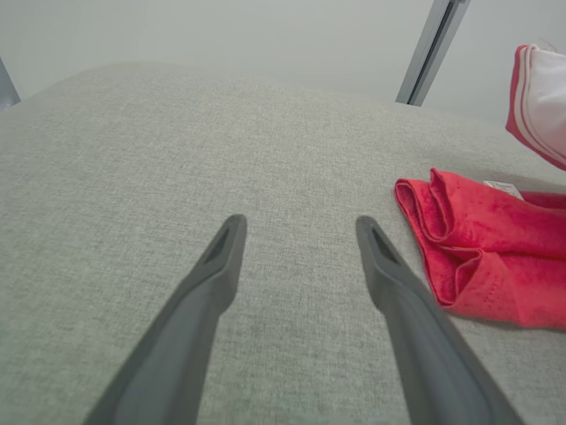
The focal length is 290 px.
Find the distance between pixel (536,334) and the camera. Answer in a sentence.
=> I'd estimate 148 millimeters.
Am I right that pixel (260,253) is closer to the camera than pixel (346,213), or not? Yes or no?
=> yes
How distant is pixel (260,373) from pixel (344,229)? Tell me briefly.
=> Around 97 millimeters.
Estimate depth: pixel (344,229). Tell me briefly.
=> About 188 millimeters.
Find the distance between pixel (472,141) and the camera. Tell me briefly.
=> Close to 306 millimeters.
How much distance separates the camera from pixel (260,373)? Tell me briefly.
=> 131 millimeters from the camera.
